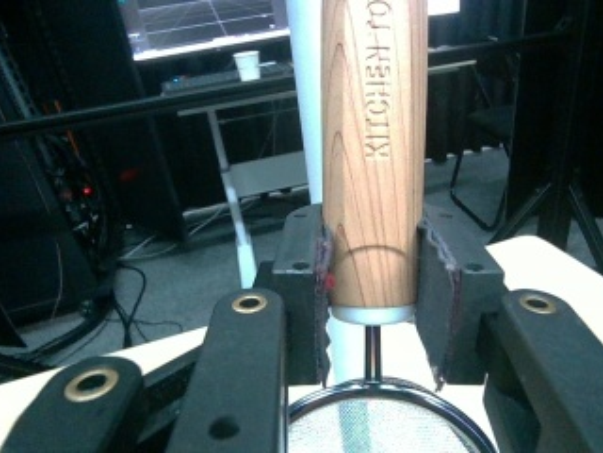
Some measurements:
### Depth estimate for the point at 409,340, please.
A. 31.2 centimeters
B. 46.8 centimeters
B

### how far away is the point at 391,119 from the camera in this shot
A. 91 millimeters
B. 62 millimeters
A

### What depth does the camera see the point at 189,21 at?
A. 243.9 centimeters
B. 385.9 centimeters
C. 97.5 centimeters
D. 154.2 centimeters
D

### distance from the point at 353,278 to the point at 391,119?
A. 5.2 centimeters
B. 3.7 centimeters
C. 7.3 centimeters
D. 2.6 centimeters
B

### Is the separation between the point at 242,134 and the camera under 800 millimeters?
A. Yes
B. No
B

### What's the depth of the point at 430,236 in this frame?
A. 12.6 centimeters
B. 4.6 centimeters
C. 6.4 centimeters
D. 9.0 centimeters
D

